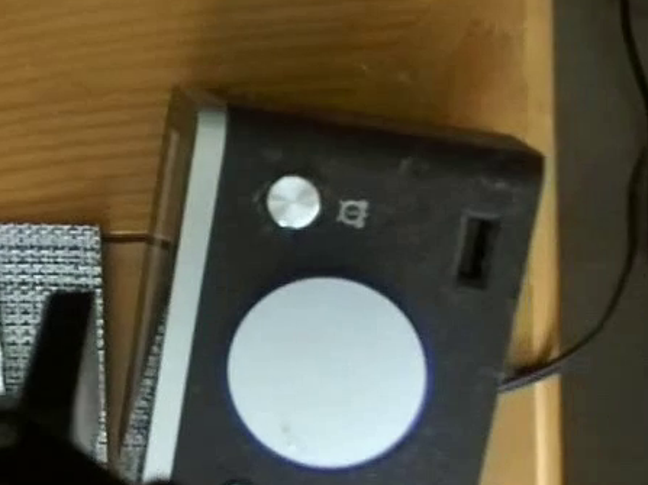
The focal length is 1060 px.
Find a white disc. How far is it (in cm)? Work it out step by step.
Pixel: (325, 364)
Edge pixels: (228, 373), (426, 373)
Size in the image = 426 − 228 = 198 px
True size ≈ 4.0 cm
Depth = focal length × true size / size in the image = 1060 × 4.0 / 198 = 21.4 cm
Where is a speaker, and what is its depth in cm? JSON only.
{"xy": [344, 223], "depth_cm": 21.1}
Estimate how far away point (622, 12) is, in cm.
83.6
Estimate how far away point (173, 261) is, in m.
0.22
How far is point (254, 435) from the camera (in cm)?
21.7
